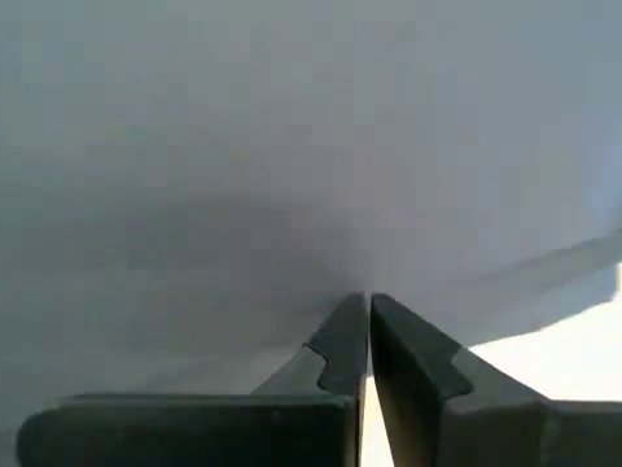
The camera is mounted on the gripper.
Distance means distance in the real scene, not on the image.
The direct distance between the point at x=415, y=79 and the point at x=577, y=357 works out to 12.2 centimeters.
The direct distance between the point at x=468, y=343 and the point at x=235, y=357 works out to 7.8 centimeters.
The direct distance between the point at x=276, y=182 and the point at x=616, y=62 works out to 13.2 centimeters.
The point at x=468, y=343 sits 14.0 centimeters from the camera.
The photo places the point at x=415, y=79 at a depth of 12.3 centimeters.
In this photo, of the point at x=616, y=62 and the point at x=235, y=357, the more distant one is the point at x=616, y=62.
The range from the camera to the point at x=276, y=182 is 11.3 centimeters.
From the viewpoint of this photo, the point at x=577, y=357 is 15.8 centimeters away.
